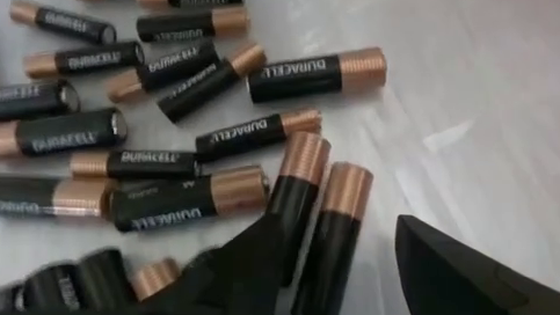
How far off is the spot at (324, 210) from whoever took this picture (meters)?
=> 0.114 metres
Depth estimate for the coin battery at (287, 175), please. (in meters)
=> not visible
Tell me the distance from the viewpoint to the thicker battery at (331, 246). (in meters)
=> 0.109 metres
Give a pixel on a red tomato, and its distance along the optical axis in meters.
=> not in view
